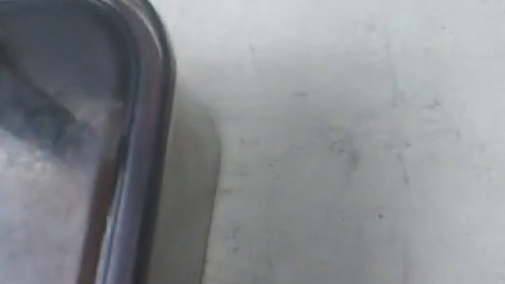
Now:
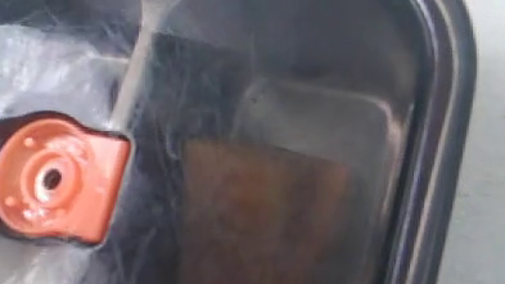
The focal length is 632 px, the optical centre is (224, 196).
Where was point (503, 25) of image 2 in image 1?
[288, 17]
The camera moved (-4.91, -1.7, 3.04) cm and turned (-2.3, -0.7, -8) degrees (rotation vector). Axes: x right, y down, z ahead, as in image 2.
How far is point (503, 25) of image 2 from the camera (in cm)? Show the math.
Match in image 1: (288, 17)
Lens distortion: small
Corrected for the turn = (288, 17) rotated by (2.3, 0.7, 8) degrees = (323, 0)
Parallax in x = 323 - 503 = -180 px
Pixels from centre = 323 - 224 = 99 px
Depth = (focal length * move right - pixels from centre * move ahead) / parallax = (632 * (-4.91) - 99 * 3.04) / (-180) = (-3103.12 - 300.96) / (-180) = -3404.08 / (-180) = 18.9 cm
